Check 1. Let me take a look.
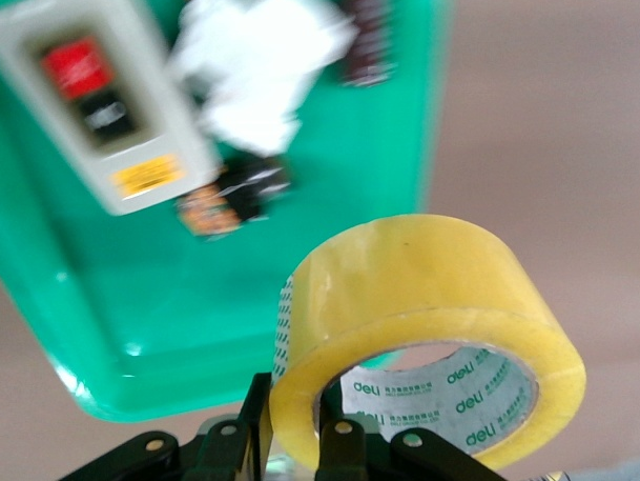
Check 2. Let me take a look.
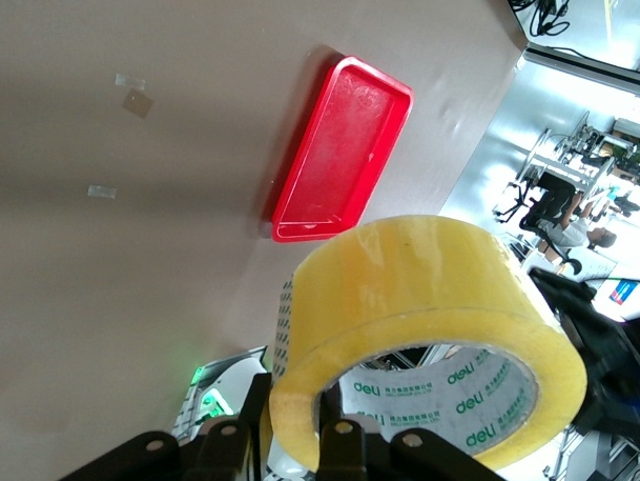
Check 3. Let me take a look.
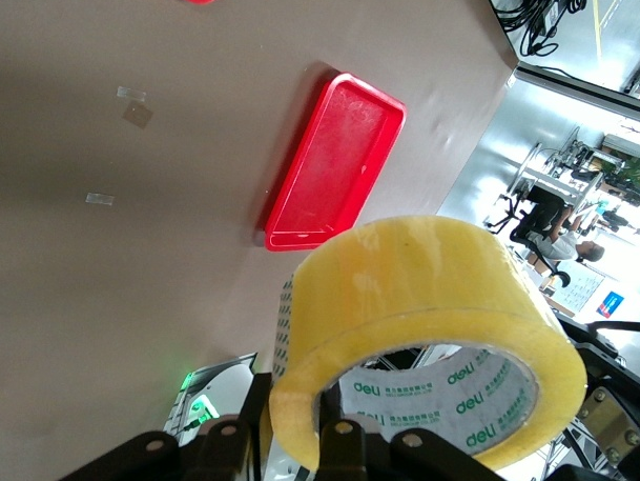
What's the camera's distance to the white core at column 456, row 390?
189mm
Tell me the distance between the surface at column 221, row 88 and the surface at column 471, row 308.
509mm
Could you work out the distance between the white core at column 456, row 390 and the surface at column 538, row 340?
77mm
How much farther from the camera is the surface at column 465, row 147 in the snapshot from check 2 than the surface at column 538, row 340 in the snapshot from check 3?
1140mm
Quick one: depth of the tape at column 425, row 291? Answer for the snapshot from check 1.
122mm
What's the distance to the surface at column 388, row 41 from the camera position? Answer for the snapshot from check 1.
219mm
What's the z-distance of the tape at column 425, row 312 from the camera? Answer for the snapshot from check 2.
118mm
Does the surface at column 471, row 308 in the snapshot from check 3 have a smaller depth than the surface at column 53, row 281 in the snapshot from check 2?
yes
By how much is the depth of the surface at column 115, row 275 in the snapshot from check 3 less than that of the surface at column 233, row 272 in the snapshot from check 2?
180mm
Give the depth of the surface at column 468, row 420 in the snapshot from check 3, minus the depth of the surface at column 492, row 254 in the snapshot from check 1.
40mm
